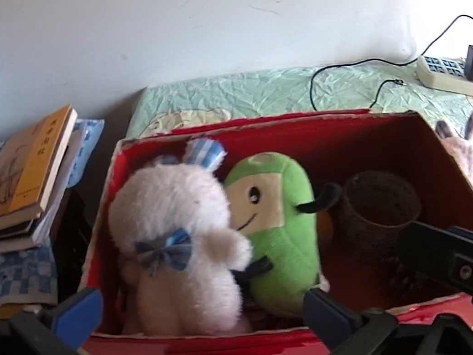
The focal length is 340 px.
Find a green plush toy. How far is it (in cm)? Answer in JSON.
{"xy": [272, 203], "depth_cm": 23.8}
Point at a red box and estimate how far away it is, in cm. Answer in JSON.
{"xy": [333, 147], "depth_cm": 30.4}
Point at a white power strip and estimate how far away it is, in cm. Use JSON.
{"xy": [437, 73], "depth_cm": 49.2}
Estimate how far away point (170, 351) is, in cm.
18.0
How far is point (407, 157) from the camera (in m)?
0.30
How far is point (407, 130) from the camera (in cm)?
28.2
